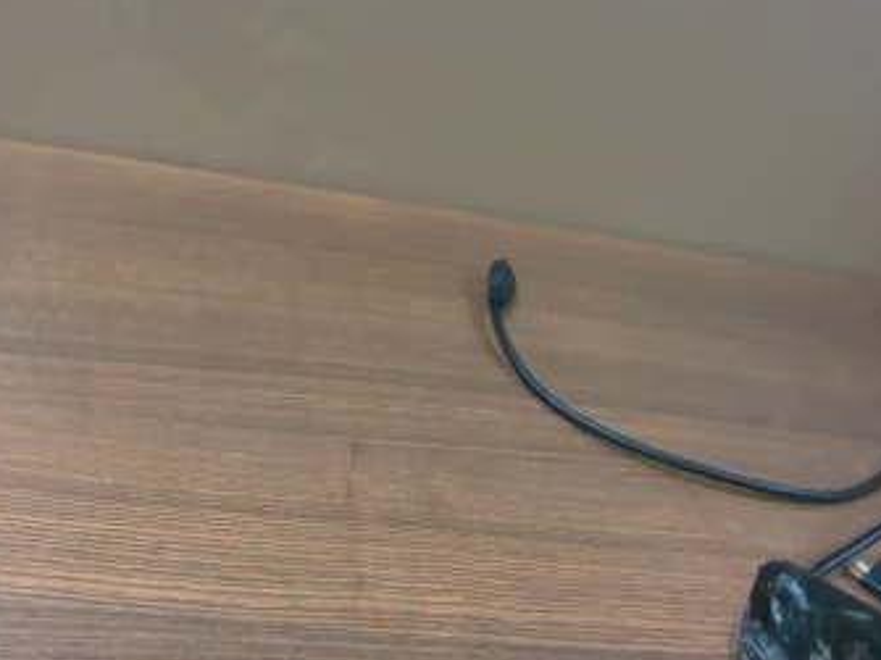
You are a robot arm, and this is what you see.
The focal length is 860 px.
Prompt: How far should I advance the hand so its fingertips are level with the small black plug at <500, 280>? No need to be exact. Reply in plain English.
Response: Ignoring sideways offset, the small black plug at <500, 280> is ahead of the fingertips along the gripper's pointing direction by 41 cm.

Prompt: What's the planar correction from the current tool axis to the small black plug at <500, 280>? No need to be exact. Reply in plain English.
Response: The alignment correction needed for the small black plug at <500, 280> in the gripper's frame is 9 cm right and 15 cm down.

